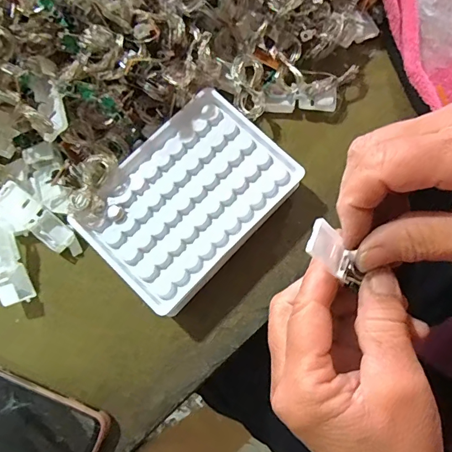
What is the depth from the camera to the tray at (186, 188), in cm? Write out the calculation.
Edge pixels: (259, 128), (116, 273)
Physical size across the line of sight ≈ 13.8 cm
Size in pixels = √((259 - 116)² + (273 - 128)²) = 204 px
Focal length ≈ 420 px
Distance = focal length · physical size / size in pixels = 420 · 13.8 / 204 = 28.4 cm
